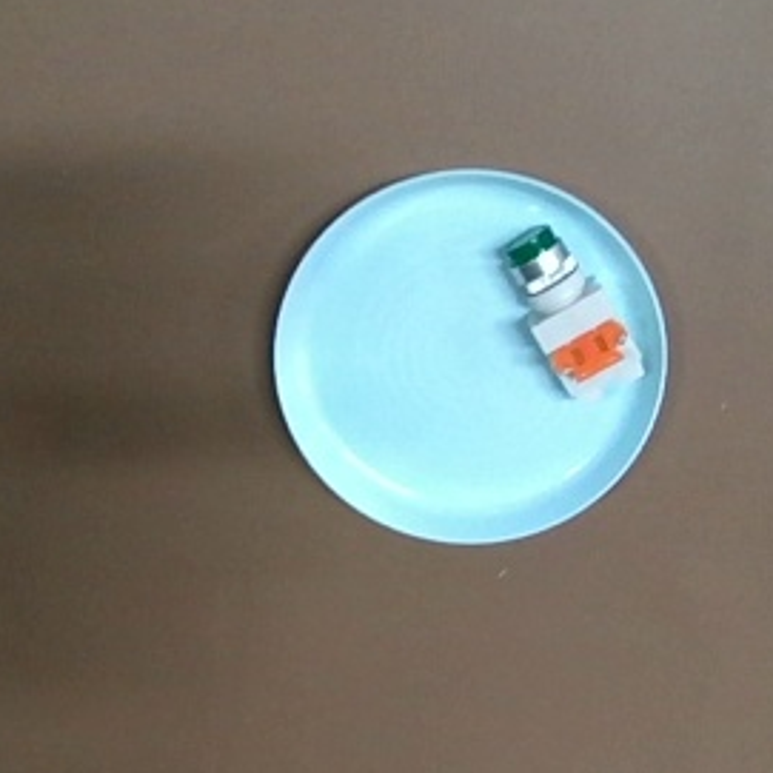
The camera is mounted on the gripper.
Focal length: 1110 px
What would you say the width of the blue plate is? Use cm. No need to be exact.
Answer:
Approximately 18 cm.
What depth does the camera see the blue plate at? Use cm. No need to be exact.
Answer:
Approximately 54 cm.
